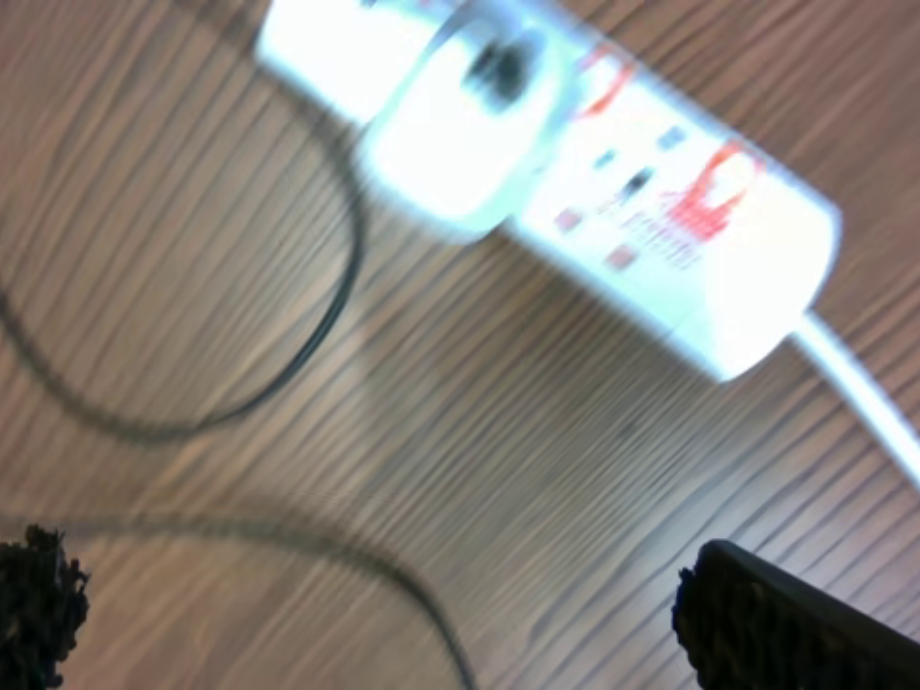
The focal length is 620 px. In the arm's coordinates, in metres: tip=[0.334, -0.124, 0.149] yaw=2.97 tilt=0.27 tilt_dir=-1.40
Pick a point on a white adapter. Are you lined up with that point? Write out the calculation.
White adapter: at (533, 137)
Spot straight below the gripper: (432, 362)
Gap right in the image ≈ 0.029 m
Gap up in the image ≈ 0.077 m
Image right, in the arm's axes = (cos(yaw), sin(yaw)) = (cos(2.97), sin(2.97)) = (-0.985, 0.171)
Image up, in the arm's axes = (-sin(yaw), cos(yaw)) = (-0.171, -0.985)
Move = gap right × image right + gap up × image up = 0.029 × (-0.985, 0.171) + 0.077 × (-0.171, -0.985) = (-0.042, -0.071) m
Target = tip + move = (0.334, -0.124) + (-0.042, -0.071) = (0.292, -0.195) m
Distance to move = √((-0.042)² + (-0.071)²) = 0.082 m
Lined up (within 0.02 m)? 0.082 ≥ 0.02, so no
